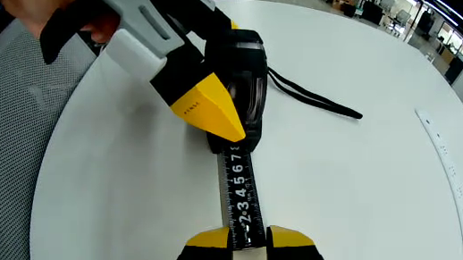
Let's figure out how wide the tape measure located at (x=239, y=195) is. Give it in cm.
2.3 centimeters

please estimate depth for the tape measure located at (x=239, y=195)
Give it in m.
0.130 meters

